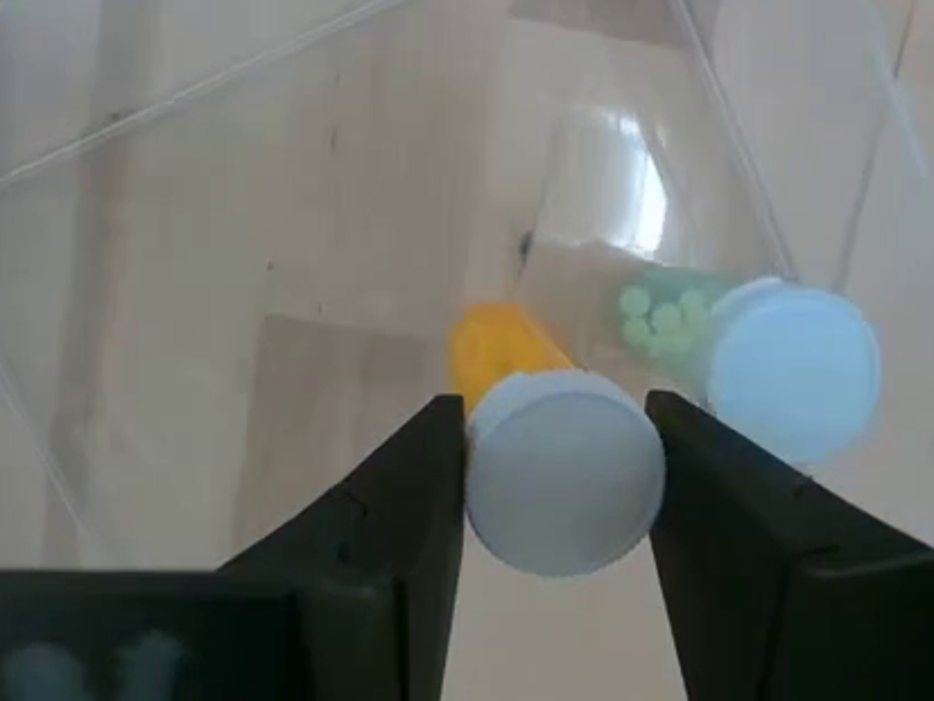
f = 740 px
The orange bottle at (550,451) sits 1.6 centimetres from the gripper's fingertips.
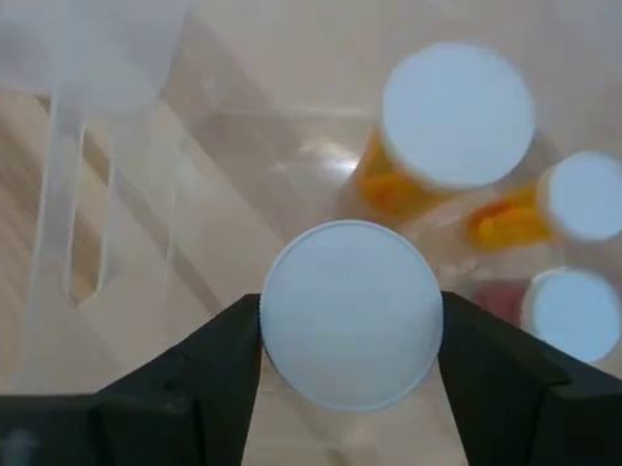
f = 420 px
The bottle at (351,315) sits 1.4 centimetres from the gripper's fingertips.
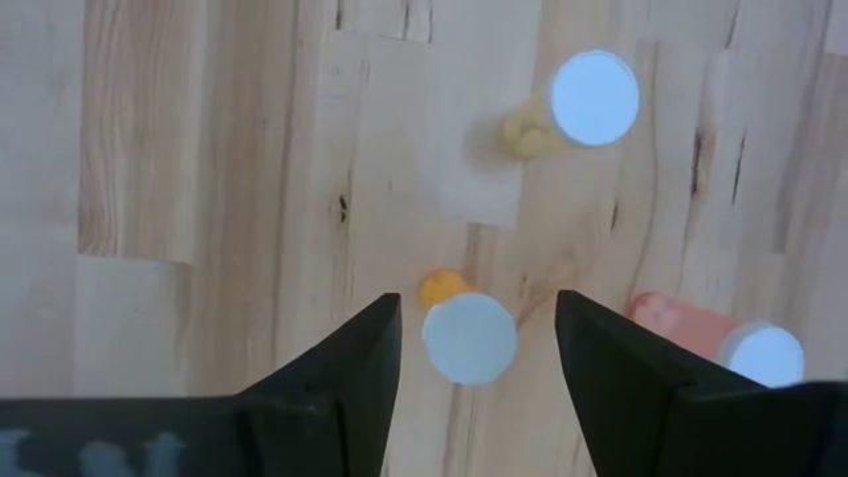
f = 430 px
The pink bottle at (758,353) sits 10.4 centimetres from the gripper's fingertips.
